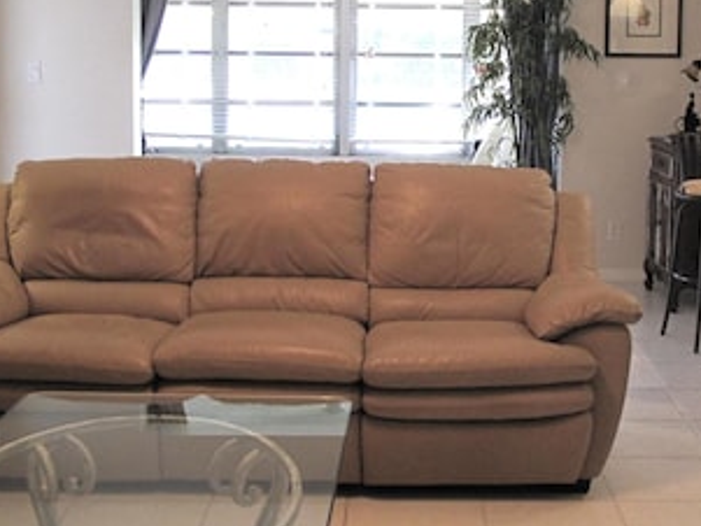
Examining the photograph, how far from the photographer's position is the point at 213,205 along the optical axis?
440 cm

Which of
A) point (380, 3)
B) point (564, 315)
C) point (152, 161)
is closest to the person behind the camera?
point (564, 315)

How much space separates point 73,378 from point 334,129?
585 centimetres

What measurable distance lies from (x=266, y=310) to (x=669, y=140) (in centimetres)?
303

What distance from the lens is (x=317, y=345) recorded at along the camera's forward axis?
372 centimetres

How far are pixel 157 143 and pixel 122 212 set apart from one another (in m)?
5.17

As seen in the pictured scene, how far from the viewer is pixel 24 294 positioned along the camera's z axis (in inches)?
167

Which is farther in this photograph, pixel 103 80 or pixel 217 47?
pixel 217 47

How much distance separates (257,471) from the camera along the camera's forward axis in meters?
2.89

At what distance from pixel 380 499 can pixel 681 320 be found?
2.83m

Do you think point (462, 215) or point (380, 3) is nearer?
point (462, 215)

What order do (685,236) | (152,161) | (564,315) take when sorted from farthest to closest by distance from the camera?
1. (685,236)
2. (152,161)
3. (564,315)

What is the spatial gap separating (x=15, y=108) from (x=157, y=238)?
3.14 meters

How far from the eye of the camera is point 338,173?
14.5 ft

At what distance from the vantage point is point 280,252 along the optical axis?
171 inches

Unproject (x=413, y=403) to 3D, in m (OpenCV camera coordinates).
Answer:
(0.19, 0.42, 3.66)

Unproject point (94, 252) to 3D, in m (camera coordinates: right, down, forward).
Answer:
(-0.88, -0.04, 4.33)

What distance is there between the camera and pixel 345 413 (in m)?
3.23

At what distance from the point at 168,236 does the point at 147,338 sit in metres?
0.58

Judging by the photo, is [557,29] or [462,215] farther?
[557,29]

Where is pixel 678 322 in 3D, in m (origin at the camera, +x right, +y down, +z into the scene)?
(1.65, 0.30, 6.03)

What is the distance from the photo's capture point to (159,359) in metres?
3.72

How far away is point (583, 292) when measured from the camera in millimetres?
3791
